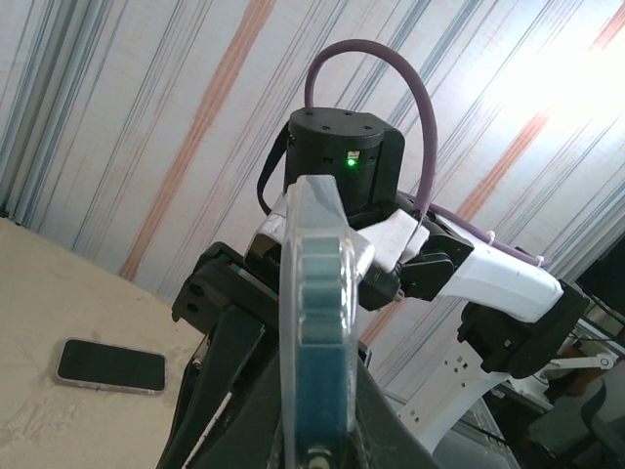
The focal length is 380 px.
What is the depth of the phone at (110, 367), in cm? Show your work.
Physical size ≈ 14.6 cm
Edges: (60, 360), (165, 375)
Size in the image = √((165 - 60)² + (375 - 360)²) = 106 px
Depth = focal length · physical size / size in the image = 380 · 14.6 / 106 = 52.3 cm
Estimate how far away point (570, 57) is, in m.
0.661
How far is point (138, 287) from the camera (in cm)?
74.0
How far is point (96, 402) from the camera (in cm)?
50.5
